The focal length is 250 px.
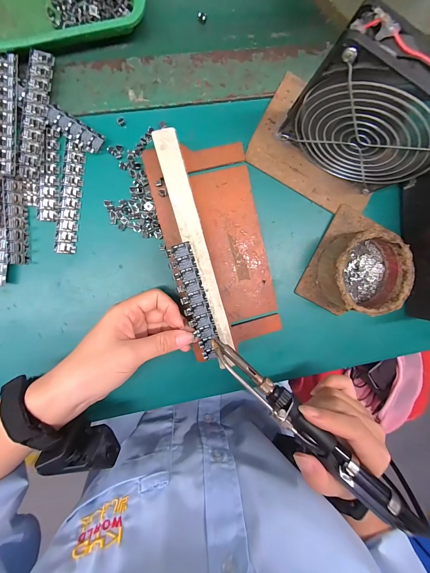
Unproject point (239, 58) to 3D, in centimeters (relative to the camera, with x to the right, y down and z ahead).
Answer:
(2.4, -23.0, 25.3)

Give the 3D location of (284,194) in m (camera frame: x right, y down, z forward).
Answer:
(0.074, -0.098, 0.270)

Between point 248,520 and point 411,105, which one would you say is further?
point 248,520

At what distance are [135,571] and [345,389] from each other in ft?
0.690

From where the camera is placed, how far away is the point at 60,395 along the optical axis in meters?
0.193

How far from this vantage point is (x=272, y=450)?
0.869ft

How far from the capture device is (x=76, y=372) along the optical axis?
0.643ft

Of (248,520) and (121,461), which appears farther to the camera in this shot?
(121,461)

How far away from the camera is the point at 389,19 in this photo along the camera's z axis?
0.144 metres

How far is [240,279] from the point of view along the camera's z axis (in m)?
0.267

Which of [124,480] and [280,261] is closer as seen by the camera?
[124,480]

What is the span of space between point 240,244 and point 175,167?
9.6cm

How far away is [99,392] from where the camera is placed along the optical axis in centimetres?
20.4

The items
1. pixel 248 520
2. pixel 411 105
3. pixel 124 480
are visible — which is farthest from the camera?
pixel 124 480

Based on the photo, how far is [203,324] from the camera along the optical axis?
9.11 inches

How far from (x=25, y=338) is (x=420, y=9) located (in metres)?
0.463

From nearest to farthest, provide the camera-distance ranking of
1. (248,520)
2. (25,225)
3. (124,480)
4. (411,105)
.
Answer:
(411,105) < (248,520) < (124,480) < (25,225)

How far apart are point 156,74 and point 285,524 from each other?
41.3cm

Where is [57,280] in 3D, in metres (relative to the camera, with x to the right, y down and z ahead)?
(-0.158, -0.006, 0.252)

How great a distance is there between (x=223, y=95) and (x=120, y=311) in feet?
0.775

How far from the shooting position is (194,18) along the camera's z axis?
24.7 cm

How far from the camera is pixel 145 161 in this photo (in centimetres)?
24.7

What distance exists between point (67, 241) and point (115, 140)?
108 millimetres
